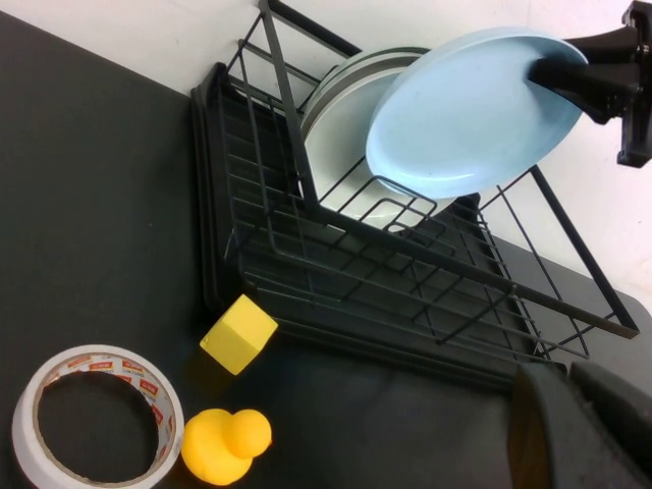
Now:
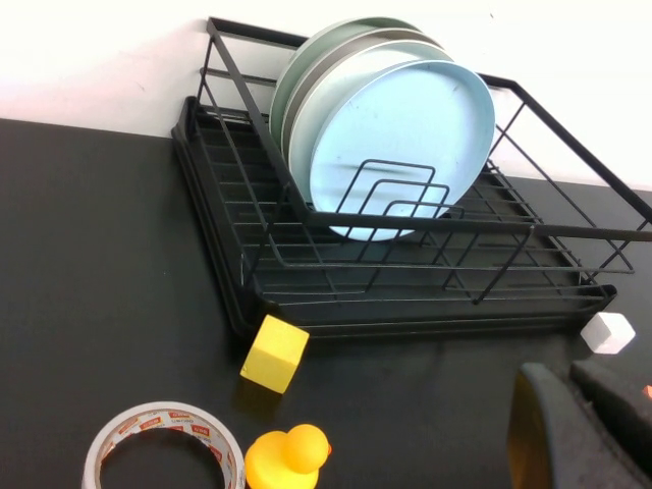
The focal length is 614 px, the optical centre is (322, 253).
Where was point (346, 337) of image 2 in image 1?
[309, 340]
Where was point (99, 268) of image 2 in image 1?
[88, 200]
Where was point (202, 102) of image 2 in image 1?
[231, 73]
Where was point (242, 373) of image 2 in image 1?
[202, 344]
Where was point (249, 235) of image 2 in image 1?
[244, 214]
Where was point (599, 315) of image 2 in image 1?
hidden
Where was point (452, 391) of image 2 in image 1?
[395, 420]
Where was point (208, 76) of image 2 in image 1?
[246, 51]
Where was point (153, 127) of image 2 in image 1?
[174, 81]
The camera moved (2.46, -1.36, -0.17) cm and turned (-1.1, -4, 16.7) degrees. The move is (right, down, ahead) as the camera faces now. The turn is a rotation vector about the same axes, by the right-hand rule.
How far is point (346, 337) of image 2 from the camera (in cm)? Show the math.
In image 1: (309, 340)
Lens distortion: small
With the camera's turn undone = (309, 340) rotated by (1.1, 4, -16.7) degrees = (375, 322)
Parallax in x = 375 - 346 = 29 px
Pixels from centre = 375 - 322 = 53 px
Depth = (focal length × move right - pixels from centre × move ahead) / parallax = (614 × 2.46 - 53 × (-0.17)) / 29 = (1510.44 - (-9.01)) / 29 = 1519.45 / 29 = 52.4 cm
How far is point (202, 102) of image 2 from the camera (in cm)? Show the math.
In image 1: (231, 73)
Lens distortion: small
With the camera's turn undone = (231, 73) rotated by (1.1, 4, -16.7) degrees = (224, 90)
Parallax in x = 224 - 202 = 22 px
Pixels from centre = 224 - 322 = -98 px
Depth = (focal length × move right - pixels from centre × move ahead) / parallax = (614 × 2.46 - (-98) × (-0.17)) / 22 = (1510.44 - 16.66) / 22 = 1493.78 / 22 = 67.9 cm
